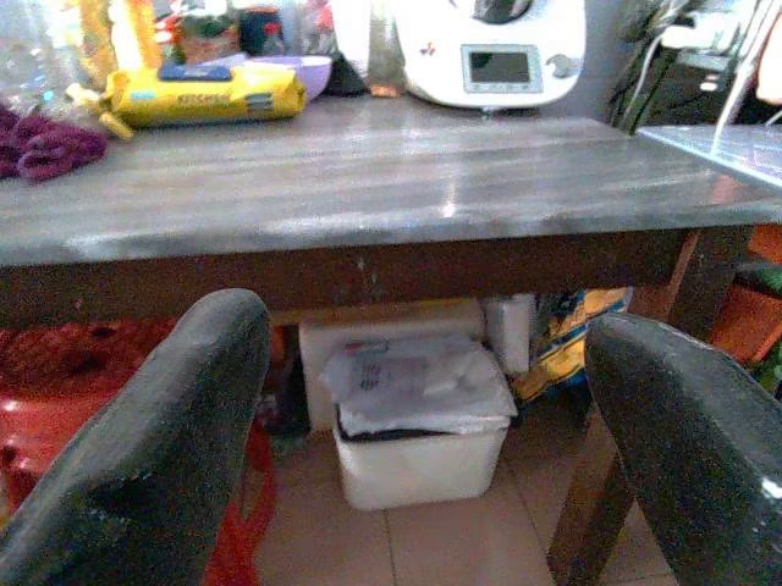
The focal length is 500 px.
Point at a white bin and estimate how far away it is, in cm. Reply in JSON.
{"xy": [413, 470], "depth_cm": 93.8}
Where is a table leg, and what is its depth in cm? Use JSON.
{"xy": [688, 304], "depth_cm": 51.0}
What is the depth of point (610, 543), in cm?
76.3
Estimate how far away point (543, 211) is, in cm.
42.0
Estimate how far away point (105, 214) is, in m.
0.406
